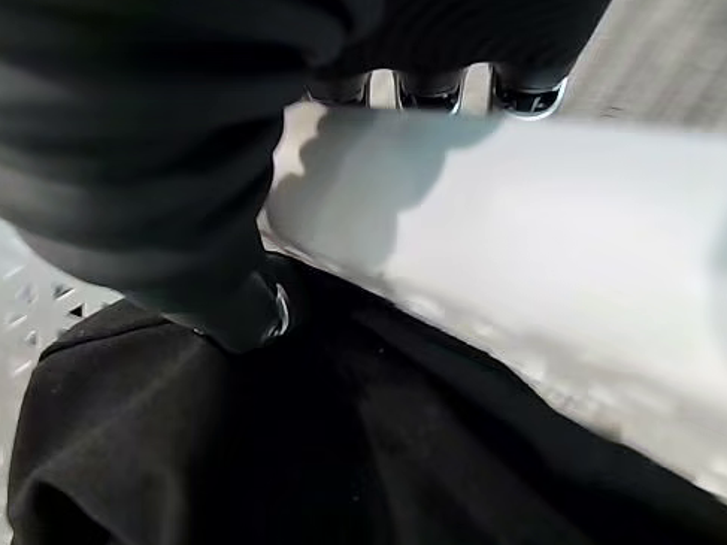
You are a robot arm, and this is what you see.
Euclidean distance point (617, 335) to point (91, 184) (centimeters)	8.8
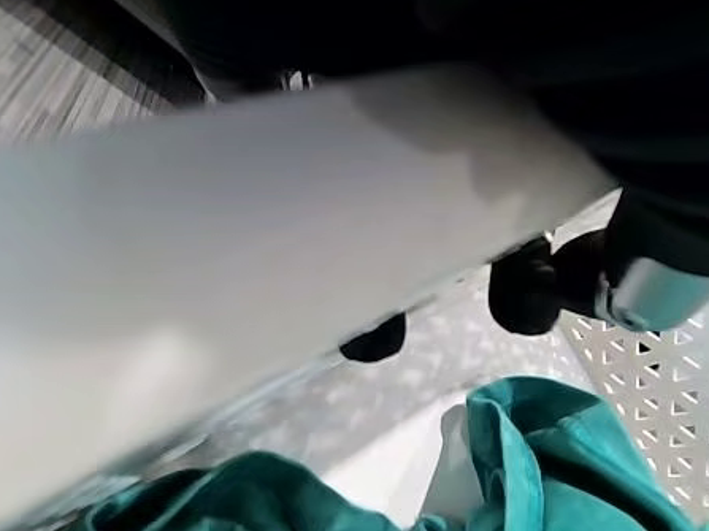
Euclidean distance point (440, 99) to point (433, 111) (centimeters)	0.2
